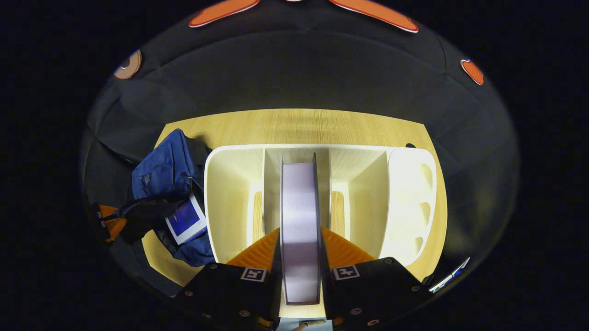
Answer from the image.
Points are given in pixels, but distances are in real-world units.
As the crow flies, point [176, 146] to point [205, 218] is 8 in.
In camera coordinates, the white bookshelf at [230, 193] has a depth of 10 in.
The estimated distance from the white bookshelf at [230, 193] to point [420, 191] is 13 in.
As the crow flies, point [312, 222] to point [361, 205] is 7 in.
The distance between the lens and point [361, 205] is 10 in.
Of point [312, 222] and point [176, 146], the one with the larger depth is point [176, 146].
